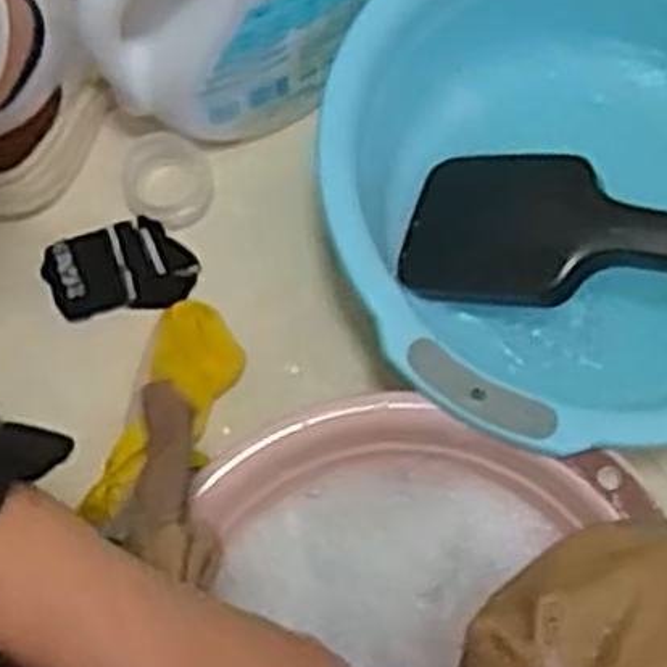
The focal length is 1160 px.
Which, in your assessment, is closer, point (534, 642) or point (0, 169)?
point (534, 642)

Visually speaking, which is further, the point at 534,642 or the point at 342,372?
the point at 342,372

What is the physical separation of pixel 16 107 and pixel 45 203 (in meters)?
0.078

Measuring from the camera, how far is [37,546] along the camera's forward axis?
31.5cm

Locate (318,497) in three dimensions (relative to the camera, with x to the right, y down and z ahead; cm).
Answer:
(-0.8, 9.0, 64.2)

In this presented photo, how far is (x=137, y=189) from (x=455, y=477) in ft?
0.879

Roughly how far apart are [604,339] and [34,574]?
0.458m

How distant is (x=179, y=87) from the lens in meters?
0.668

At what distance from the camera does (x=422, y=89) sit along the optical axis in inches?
27.07

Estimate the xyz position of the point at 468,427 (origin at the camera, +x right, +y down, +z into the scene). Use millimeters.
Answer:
(69, 49, 595)

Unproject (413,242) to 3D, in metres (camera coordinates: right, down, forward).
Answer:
(0.048, -0.054, 0.691)

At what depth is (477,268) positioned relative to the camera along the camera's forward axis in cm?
67.0

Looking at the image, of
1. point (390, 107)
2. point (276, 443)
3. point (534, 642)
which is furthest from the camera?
point (390, 107)

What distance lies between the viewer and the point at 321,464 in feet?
2.036

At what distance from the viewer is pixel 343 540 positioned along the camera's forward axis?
0.641 m

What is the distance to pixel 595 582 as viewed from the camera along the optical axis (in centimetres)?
41.2

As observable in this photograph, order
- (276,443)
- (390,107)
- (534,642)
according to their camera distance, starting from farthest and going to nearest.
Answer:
(390,107)
(276,443)
(534,642)

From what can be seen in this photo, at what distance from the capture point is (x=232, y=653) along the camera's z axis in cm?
33.5

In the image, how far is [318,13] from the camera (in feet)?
2.151

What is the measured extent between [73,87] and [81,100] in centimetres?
1.2

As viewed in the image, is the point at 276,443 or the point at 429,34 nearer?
the point at 276,443

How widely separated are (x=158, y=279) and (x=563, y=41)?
288 millimetres

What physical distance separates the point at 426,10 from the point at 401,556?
311 millimetres
